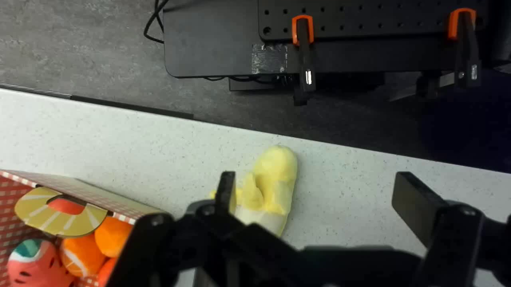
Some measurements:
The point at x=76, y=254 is six centimetres above the work surface.
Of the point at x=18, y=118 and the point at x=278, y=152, the point at x=278, y=152 is higher.
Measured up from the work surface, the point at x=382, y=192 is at zero centimetres.
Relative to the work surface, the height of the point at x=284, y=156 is four centimetres.
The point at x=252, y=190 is six centimetres above the work surface.
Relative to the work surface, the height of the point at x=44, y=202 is twelve centimetres.
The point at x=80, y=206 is eleven centimetres above the work surface.
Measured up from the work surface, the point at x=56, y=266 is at six centimetres.
